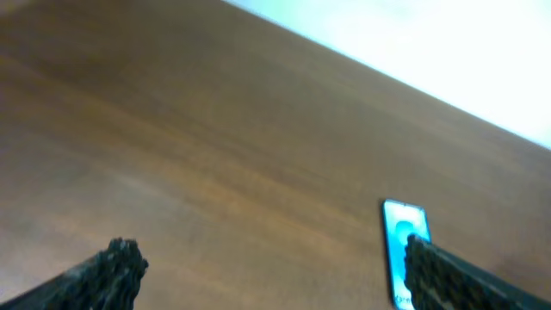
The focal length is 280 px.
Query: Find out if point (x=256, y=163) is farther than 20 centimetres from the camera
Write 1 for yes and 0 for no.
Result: 1
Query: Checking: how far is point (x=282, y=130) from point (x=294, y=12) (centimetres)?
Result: 33.8 centimetres
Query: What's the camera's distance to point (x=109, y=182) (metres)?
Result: 0.351 metres
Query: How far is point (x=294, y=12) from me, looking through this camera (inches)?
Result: 25.6 inches
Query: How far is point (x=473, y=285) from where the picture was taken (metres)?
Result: 0.068 metres
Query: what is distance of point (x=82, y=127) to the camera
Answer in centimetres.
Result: 38.4 centimetres
